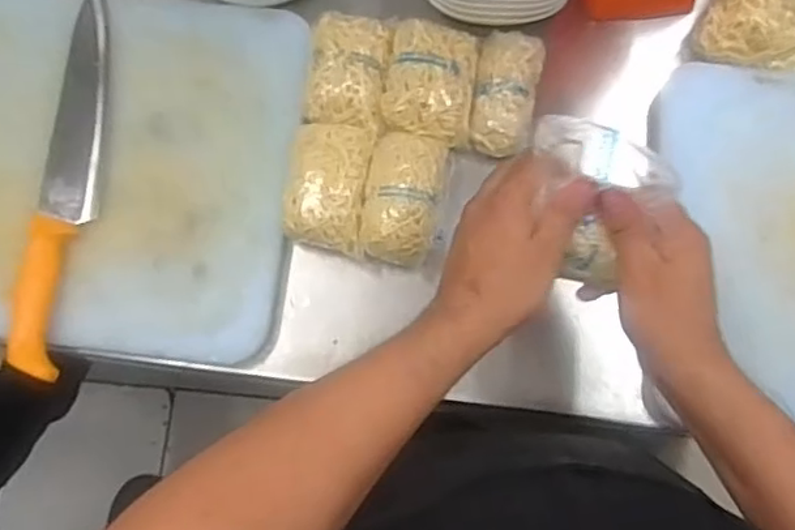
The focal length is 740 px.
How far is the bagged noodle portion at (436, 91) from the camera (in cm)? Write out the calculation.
Opposite edges: (439, 23), (421, 136)
Actual span ≈ 10.6 cm
Span in pixels = √((439 - 421)² + (136 - 23)²) = 114 px
Distance = focal length · actual span / span in pixels = 740 · 10.6 / 114 = 68.8 cm
